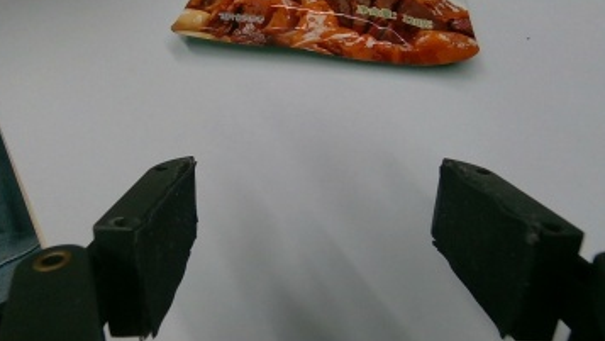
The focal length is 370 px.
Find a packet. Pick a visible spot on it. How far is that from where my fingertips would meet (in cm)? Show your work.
Where the fingertips would meet: at (308, 174), depth ≈ 11.2 cm
Packet: at (365, 4), depth ≈ 20.8 cm
Forward = object depth − fingertip depth = 20.8 − 11.2 = 9.6 cm
Right of the fingertips ≈ 4.0 cm
Down from the fingertips ≈ -9.0 cm
Straight-line distance = √(forward² + right² + down²) = √(9.6² + 4.0² + (-9.0)²) = 13.8 cm
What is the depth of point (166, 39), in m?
0.219
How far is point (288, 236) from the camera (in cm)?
14.8
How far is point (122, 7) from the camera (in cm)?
24.0
